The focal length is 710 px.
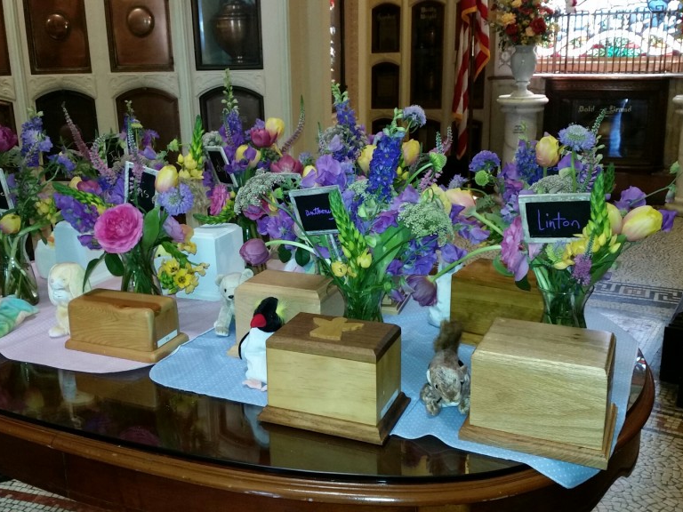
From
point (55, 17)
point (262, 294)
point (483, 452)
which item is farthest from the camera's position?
point (55, 17)

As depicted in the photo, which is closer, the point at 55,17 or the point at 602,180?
the point at 602,180

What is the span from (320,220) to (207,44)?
8.89ft

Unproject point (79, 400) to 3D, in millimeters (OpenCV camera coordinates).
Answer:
(-451, 249, 1205)

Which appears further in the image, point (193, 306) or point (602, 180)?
point (193, 306)

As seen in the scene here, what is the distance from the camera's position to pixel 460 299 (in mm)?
1425

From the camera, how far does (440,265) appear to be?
1589 mm

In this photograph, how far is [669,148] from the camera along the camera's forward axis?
19.3 feet

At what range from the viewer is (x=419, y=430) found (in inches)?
43.1

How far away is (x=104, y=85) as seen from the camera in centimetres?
371

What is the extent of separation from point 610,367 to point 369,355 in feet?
1.11

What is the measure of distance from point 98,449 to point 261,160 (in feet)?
2.75

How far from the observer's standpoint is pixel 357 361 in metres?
1.04

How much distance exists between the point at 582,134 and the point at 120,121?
308cm

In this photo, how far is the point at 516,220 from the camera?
1.16 meters

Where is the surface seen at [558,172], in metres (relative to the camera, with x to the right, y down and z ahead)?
(0.39, -0.15, 1.29)

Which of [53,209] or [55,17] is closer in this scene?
[53,209]

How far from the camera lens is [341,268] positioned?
121 centimetres

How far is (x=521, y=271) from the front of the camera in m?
1.17

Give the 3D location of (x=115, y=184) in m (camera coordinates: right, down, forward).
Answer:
(-0.47, -0.15, 1.45)

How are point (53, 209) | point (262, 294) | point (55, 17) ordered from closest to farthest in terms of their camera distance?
point (262, 294) → point (53, 209) → point (55, 17)

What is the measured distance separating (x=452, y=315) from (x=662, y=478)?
1160 millimetres

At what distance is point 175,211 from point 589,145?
0.77 m
